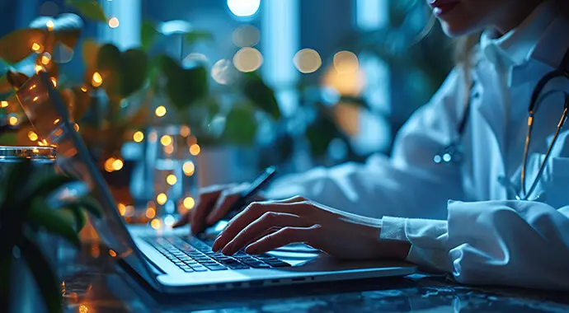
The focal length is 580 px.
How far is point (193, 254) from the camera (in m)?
0.552
